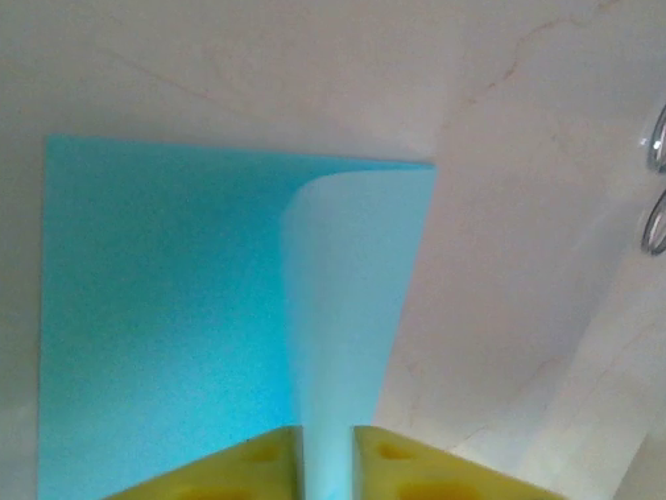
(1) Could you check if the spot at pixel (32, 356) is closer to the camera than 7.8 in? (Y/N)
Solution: Y.
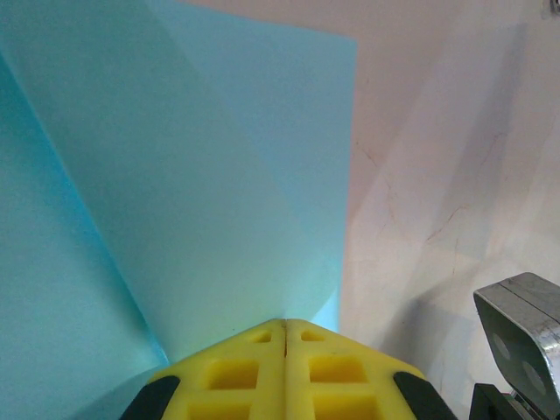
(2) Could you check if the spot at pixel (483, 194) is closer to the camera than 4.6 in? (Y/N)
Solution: N.
